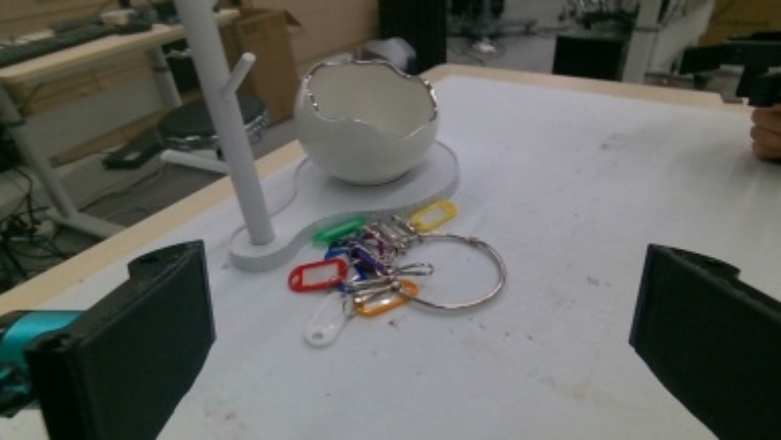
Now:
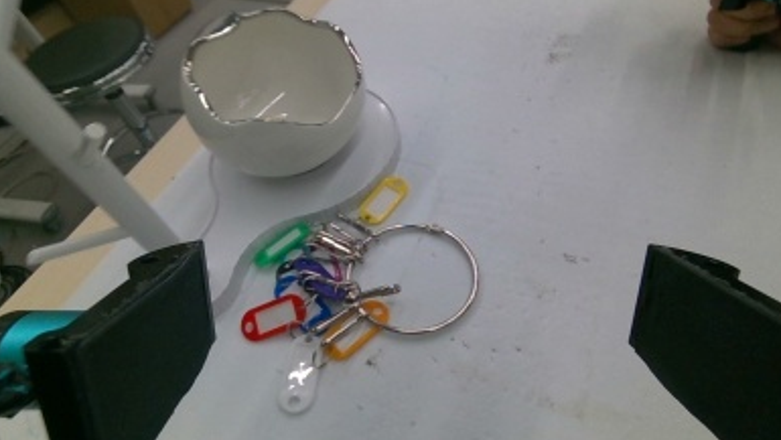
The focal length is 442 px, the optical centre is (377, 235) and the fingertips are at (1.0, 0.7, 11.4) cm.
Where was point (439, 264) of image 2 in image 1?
[471, 266]
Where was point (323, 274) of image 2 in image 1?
[369, 251]
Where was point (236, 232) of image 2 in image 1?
[304, 213]
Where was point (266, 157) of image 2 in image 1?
[346, 157]
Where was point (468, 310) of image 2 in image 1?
[489, 300]
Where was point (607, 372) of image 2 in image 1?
[612, 368]
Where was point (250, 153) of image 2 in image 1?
[335, 152]
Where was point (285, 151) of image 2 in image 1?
[362, 155]
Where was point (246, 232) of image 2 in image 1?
[313, 214]
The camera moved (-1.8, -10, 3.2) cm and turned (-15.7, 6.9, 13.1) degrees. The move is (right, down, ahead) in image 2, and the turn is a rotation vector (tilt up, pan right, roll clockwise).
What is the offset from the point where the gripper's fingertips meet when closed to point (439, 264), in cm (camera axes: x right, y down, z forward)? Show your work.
Match in image 1: (471, 266)
Lens distortion: small
Without the rotation = (471, 266) rotated by (15.7, -6.9, -13.1) degrees = (409, 129)
Shift in y = 129 - 264 = -135 px
Pixels from centre = 129 - 235 = -106 px
Depth = (focal length * move down - pixels from centre * move ahead) / shift = (442 * (-10) - (-106) * 3.2) / (-135) = (-4420 - (-339.2)) / (-135) = -4080.8 / (-135) = 30.2 cm
Right of the camera = (x - centre x) * depth / focal length = (439 - 377) * 30.2 / 442 = 4.2 cm
Down from the camera = (y - centre y) * depth / focal length = (264 - 235) * 30.2 / 442 = 2.0 cm
From the fingertips = (right, down, depth) - fingertips = (4.2, 2.0, 30.2) - (1.0, 0.7, 11.4) = (3.2, 1.3, 18.8) cm
Between the fingers? no
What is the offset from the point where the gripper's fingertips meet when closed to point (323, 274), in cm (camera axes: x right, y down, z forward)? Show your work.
Match in image 1: (369, 251)
Lens distortion: small
Without the rotation = (369, 251) rotated by (15.7, -6.9, -13.1) degrees = (304, 136)
Shift in y = 136 - 274 = -138 px
Pixels from centre = 136 - 235 = -99 px
Depth = (focal length * move down - pixels from centre * move ahead) / shift = (442 * (-10) - (-99) * 3.2) / (-138) = (-4420 - (-316.8)) / (-138) = -4103.2 / (-138) = 29.7 cm
Right of the camera = (x - centre x) * depth / focal length = (323 - 377) * 29.7 / 442 = -3.6 cm
Down from the camera = (y - centre y) * depth / focal length = (274 - 235) * 29.7 / 442 = 2.6 cm
From the fingertips = (right, down, depth) - fingertips = (-3.6, 2.6, 29.7) - (1.0, 0.7, 11.4) = (-4.6, 1.9, 18.3) cm
Between the fingers? no
